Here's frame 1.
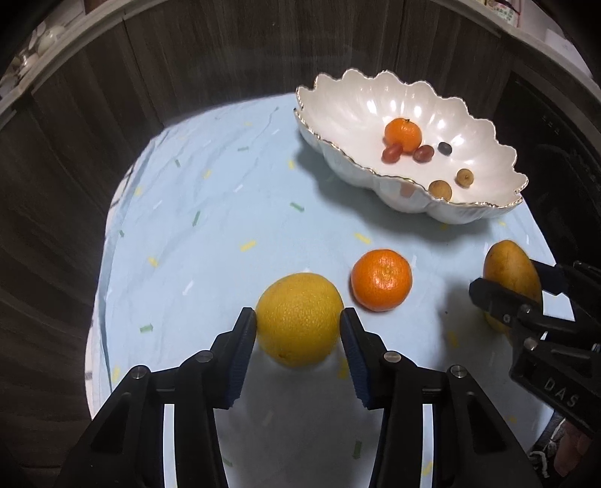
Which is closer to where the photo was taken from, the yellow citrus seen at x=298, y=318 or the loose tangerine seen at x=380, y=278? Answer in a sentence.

Between the yellow citrus seen at x=298, y=318 and the loose tangerine seen at x=380, y=278, the one more in the foreground is the yellow citrus.

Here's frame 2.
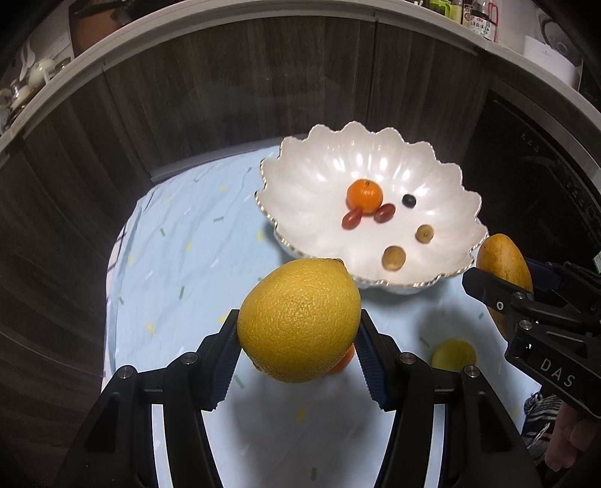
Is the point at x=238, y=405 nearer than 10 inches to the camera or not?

Yes.

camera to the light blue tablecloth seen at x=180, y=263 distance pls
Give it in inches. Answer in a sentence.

From the viewpoint of this photo, the light blue tablecloth seen at x=180, y=263 is 10.4 inches away.

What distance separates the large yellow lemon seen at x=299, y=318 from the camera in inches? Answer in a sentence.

The range from the camera to the large yellow lemon seen at x=299, y=318 is 3.3 inches.

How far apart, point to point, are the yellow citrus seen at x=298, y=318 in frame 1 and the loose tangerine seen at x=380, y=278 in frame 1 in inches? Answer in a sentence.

The yellow citrus seen at x=298, y=318 in frame 1 and the loose tangerine seen at x=380, y=278 in frame 1 are 2.6 inches apart.

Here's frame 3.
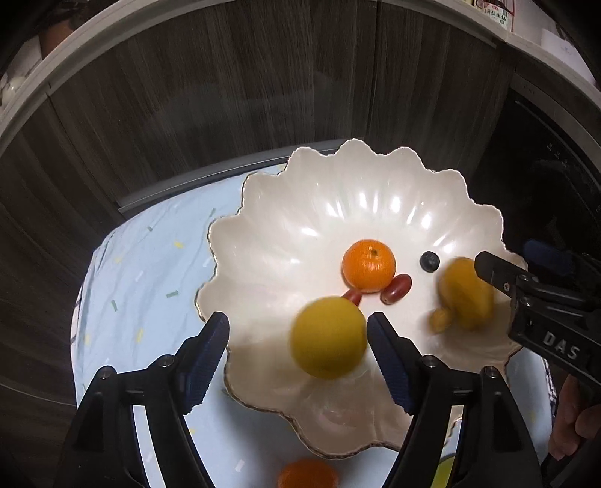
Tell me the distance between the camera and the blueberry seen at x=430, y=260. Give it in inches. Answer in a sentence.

In camera coordinates, the blueberry seen at x=430, y=260 has a depth of 8.0 inches.

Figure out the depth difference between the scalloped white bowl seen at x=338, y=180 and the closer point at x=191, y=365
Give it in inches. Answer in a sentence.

The depth of the scalloped white bowl seen at x=338, y=180 exceeds that of the point at x=191, y=365 by 6.5 inches.

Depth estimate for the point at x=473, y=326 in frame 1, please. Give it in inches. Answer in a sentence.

The camera sees the point at x=473, y=326 in frame 1 at a depth of 5.9 inches.

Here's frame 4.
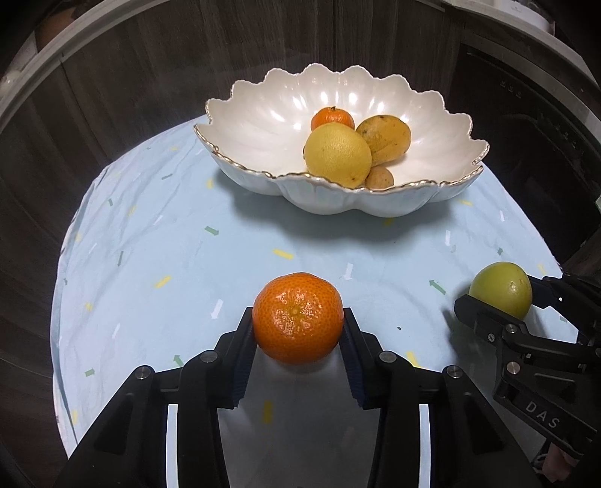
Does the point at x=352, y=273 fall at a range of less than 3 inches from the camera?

No.

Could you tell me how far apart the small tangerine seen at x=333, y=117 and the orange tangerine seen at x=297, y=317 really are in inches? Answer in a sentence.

The orange tangerine seen at x=297, y=317 lies at a distance from the small tangerine seen at x=333, y=117 of about 8.0 inches.

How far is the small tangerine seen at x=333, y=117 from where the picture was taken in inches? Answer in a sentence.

The depth of the small tangerine seen at x=333, y=117 is 8.0 inches.

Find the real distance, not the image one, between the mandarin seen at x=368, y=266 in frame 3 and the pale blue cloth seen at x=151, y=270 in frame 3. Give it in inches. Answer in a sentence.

From the mandarin seen at x=368, y=266 in frame 3 to the pale blue cloth seen at x=151, y=270 in frame 3 it is 9.3 inches.

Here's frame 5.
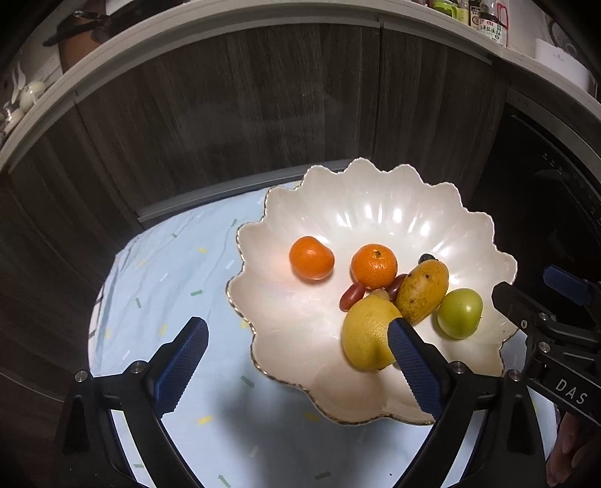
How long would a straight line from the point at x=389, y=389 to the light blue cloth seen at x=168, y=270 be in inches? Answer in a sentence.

The point at x=389, y=389 and the light blue cloth seen at x=168, y=270 sit about 11.2 inches from each other.

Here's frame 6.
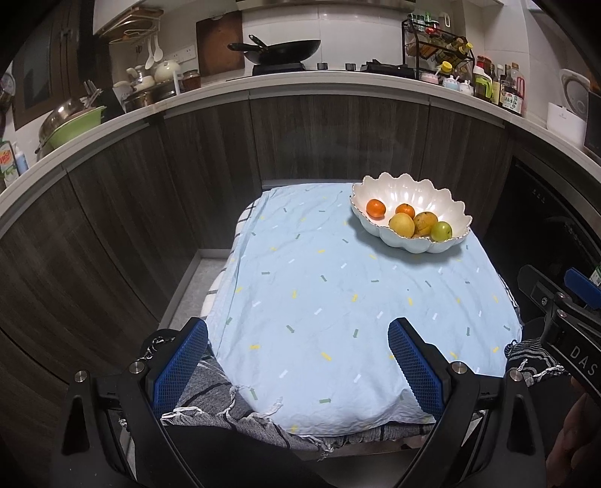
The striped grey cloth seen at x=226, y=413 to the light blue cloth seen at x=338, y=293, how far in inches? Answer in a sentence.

In the real scene, the striped grey cloth seen at x=226, y=413 and the light blue cloth seen at x=338, y=293 are separated by 9.7 inches, point to point.

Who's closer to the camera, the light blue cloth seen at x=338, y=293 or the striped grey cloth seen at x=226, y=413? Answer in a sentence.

Of the light blue cloth seen at x=338, y=293 and the striped grey cloth seen at x=226, y=413, the shallower in depth is the striped grey cloth.

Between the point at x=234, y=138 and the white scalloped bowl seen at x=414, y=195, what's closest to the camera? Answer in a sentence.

Of the point at x=234, y=138 and the white scalloped bowl seen at x=414, y=195, the camera is closer to the white scalloped bowl seen at x=414, y=195.

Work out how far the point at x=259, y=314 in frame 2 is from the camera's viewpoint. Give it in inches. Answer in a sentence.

The estimated depth of the point at x=259, y=314 in frame 2 from the camera is 3.5 inches.

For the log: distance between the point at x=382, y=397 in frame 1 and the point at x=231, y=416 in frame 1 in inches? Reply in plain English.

Straight-line distance, the point at x=382, y=397 in frame 1 to the point at x=231, y=416 in frame 1: 4.7 inches.

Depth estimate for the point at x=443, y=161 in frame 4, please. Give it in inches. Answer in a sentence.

Seen from the camera, the point at x=443, y=161 in frame 4 lies at a depth of 7.5 inches.

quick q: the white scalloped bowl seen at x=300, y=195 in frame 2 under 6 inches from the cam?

No.

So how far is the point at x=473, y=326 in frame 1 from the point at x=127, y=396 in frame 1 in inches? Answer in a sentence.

The real-world distance between the point at x=473, y=326 in frame 1 and the point at x=127, y=396 in frame 1 is approximately 9.0 inches.

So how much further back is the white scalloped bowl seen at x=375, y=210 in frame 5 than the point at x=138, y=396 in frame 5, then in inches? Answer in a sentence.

Relative to the camera, the white scalloped bowl seen at x=375, y=210 in frame 5 is deeper than the point at x=138, y=396 in frame 5 by 8.9 inches.

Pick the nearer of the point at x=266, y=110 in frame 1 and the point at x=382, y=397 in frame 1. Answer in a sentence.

Between the point at x=382, y=397 in frame 1 and the point at x=266, y=110 in frame 1, the nearer to the camera turns out to be the point at x=382, y=397 in frame 1.

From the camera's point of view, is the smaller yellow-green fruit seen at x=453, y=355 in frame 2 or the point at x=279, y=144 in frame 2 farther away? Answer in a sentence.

Comparing the point at x=279, y=144 in frame 2 with the smaller yellow-green fruit seen at x=453, y=355 in frame 2, the object at greater depth is the point at x=279, y=144 in frame 2.

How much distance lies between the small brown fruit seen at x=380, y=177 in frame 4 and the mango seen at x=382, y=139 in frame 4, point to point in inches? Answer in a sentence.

Between the small brown fruit seen at x=380, y=177 in frame 4 and the mango seen at x=382, y=139 in frame 4, the distance is 1.8 inches.

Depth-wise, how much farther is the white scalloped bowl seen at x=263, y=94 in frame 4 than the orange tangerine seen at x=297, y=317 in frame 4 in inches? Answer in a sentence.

The camera's distance to the white scalloped bowl seen at x=263, y=94 in frame 4 is greater than its distance to the orange tangerine seen at x=297, y=317 in frame 4 by 5.8 inches.

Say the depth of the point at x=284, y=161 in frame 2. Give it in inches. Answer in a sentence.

Measured from the camera, the point at x=284, y=161 in frame 2 is 11.5 inches away.

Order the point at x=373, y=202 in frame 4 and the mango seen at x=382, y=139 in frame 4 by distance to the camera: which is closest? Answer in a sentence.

Weighing the point at x=373, y=202 in frame 4 against the mango seen at x=382, y=139 in frame 4 for camera distance, the nearer is the point at x=373, y=202 in frame 4.

